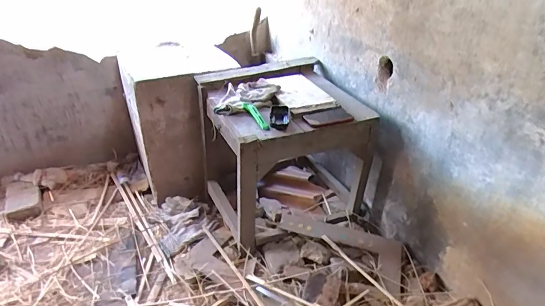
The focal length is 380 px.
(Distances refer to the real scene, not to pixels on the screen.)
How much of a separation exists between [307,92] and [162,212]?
65.2 centimetres

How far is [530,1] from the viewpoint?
2.376 ft

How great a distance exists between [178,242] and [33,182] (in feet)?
2.287

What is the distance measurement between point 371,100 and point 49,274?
1.096 meters

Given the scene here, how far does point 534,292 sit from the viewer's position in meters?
0.866

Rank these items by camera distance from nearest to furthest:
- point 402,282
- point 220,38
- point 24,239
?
point 402,282
point 24,239
point 220,38

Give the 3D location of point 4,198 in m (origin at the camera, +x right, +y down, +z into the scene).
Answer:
(-1.025, 0.173, 1.469)

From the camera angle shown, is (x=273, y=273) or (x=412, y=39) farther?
(x=273, y=273)

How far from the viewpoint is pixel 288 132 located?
40.54 inches

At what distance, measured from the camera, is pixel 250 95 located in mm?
1187

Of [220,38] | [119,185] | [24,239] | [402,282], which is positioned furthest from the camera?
[220,38]

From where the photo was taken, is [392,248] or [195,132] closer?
[392,248]

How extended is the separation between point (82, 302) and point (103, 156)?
86.6 cm

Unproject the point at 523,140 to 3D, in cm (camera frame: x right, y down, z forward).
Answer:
(52.5, -2.6, 80.5)

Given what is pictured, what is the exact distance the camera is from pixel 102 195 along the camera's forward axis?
1.473m

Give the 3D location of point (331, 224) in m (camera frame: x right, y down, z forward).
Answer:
(0.197, 0.241, 1.287)

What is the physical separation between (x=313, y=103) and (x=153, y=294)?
700 millimetres

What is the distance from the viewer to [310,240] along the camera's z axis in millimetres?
1222

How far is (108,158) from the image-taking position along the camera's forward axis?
1.769 metres

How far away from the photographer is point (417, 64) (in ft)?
3.303

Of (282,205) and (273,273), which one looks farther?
(282,205)

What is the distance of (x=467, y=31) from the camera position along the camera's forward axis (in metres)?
0.862

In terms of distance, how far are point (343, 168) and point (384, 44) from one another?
52.6 cm
